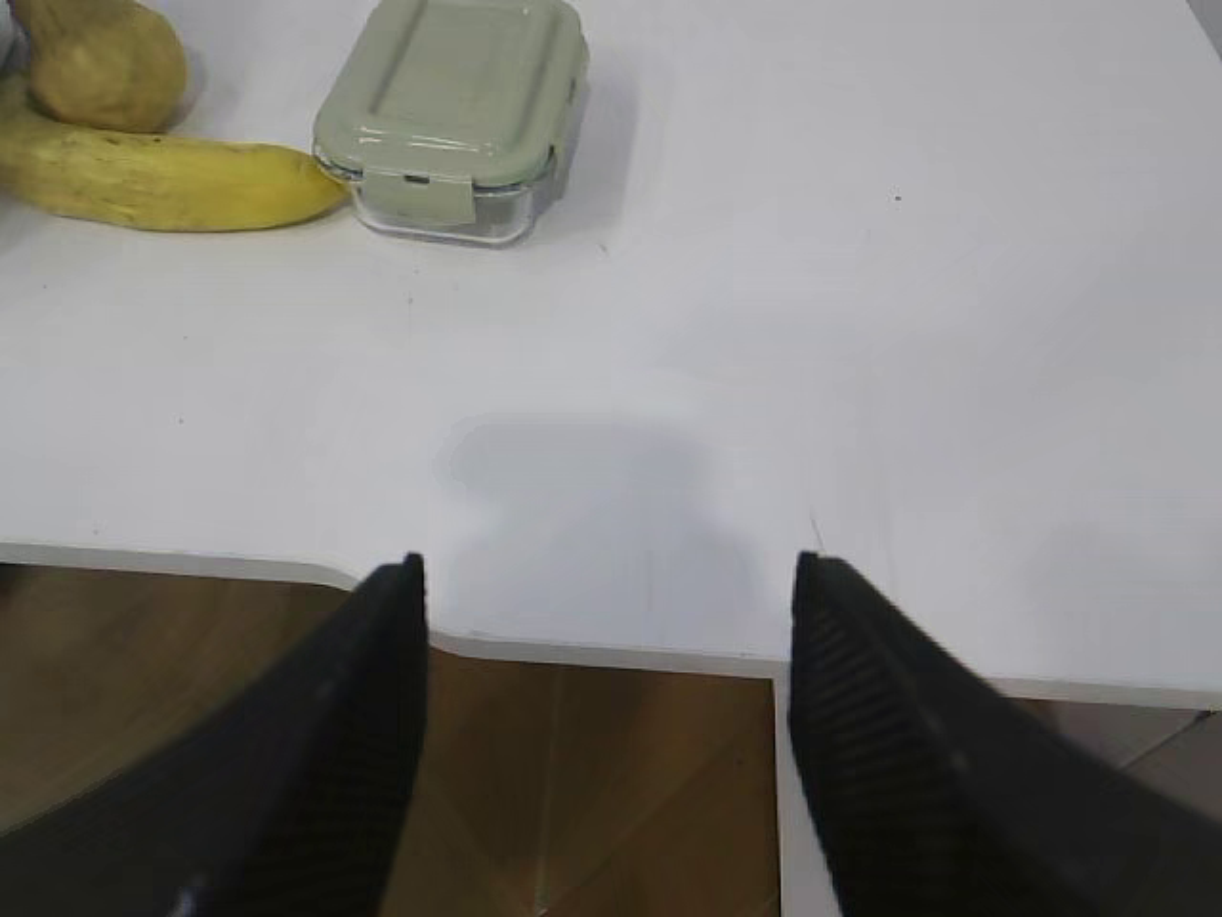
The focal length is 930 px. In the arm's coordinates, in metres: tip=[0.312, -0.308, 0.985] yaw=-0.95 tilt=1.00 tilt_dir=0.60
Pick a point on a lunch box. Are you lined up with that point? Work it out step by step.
Lunch box: pixel (453, 109)
Going straight down, the gripper lands at: (567, 853)
Error right in the image ≈ -0.053 m
Error up in the image ≈ 0.281 m
Image right, in the arm's axes = (cos(yaw), sin(yaw)) = (cos(-0.95), sin(-0.95)) = (0.582, -0.813)
Image up, in the arm's axes = (-sin(yaw), cos(yaw)) = (0.813, 0.582)
Move = error right × image right + error up × image up = -0.053 × (0.582, -0.813) + 0.281 × (0.813, 0.582) = (0.198, 0.207) m
New position = tip + move = (0.312, -0.308) + (0.198, 0.207) = (0.510, -0.101) m
Length of the move = √(0.198² + 0.207²) = 0.286 m
Lined up (within 0.02 m)? 0.286 ≥ 0.02, so no
